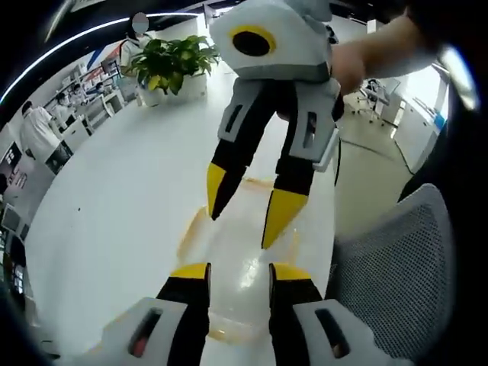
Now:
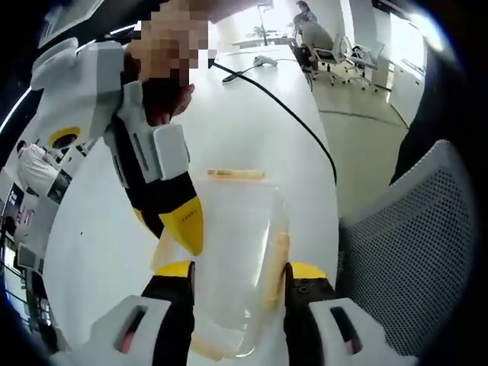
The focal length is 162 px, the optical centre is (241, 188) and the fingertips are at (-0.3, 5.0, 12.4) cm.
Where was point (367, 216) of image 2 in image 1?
[359, 236]
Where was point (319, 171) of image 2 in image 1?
[325, 192]
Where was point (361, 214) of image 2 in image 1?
[353, 234]
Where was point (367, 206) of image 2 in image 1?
[360, 228]
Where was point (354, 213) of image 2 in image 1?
[348, 233]
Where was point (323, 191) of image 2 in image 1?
[325, 210]
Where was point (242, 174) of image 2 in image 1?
[267, 183]
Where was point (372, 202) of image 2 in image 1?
[364, 225]
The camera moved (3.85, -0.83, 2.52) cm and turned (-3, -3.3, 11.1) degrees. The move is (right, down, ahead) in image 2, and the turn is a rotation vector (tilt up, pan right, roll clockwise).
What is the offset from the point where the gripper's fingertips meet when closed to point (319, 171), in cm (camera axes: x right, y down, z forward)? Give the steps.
In image 1: (325, 192)
Lens distortion: too large to triangulate
Estimated depth: about 23.2 cm
Right of the camera: about 12.2 cm
Down from the camera: about -2.7 cm
From the fingertips = (right, down, depth) - fingertips = (12.2, -2.7, 23.2) - (-0.3, 5.0, 12.4) = (12.5, -7.7, 10.8) cm
Between the fingers? no
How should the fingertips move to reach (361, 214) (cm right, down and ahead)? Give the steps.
In image 1: (353, 234)
Lens distortion: too large to triangulate
Estimated depth: about 15.3 cm
Right of the camera: about 14.2 cm
Down from the camera: about 3.1 cm
From the fingertips = (right, down, depth) - fingertips = (14.2, 3.1, 15.3) - (-0.3, 5.0, 12.4) = (14.5, -1.9, 2.9) cm
Between the fingers? no
